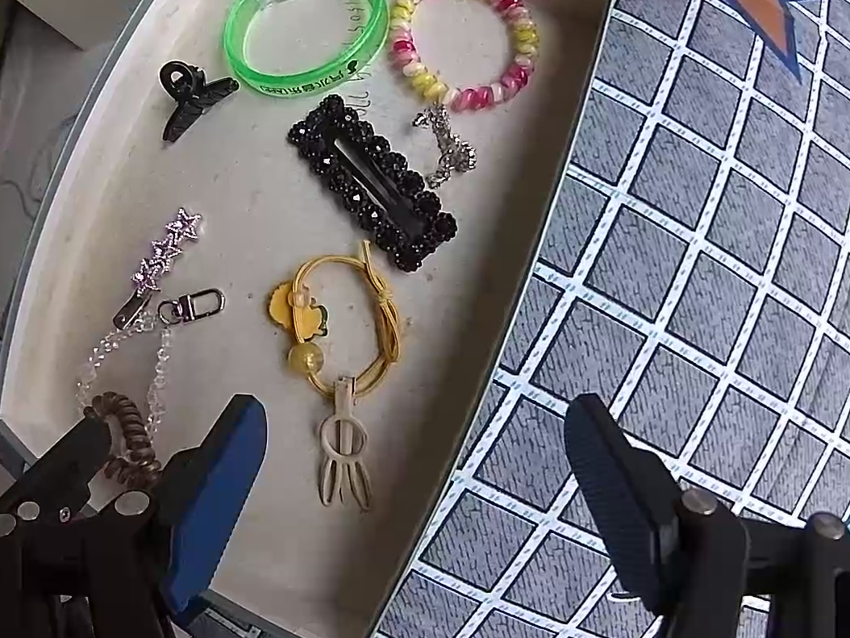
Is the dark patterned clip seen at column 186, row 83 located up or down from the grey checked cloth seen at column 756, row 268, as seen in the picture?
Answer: up
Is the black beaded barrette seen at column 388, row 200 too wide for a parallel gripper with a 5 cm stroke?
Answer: No.
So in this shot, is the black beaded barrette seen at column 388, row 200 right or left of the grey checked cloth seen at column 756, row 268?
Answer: left
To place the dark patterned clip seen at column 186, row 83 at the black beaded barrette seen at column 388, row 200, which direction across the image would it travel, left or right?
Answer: right
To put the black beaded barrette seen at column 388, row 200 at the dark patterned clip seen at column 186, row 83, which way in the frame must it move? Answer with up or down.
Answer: up
